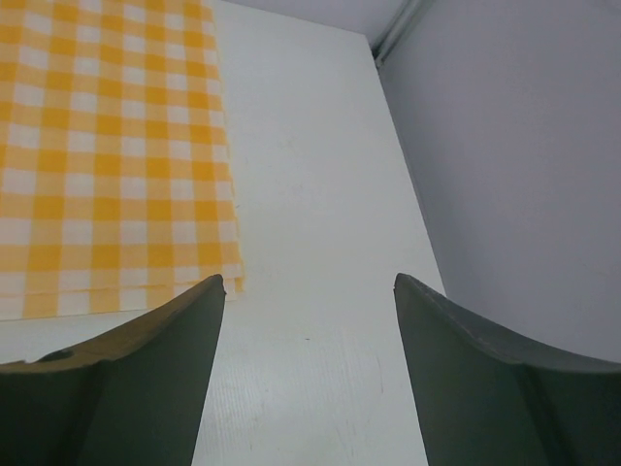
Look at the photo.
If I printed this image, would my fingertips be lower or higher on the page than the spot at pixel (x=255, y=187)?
The fingertips are lower in the image.
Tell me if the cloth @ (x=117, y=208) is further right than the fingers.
no
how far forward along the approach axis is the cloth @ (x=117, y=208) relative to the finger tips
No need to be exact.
Still 19cm.
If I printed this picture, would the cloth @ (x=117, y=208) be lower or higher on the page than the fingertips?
In the picture, the cloth @ (x=117, y=208) appears higher than the fingertips.
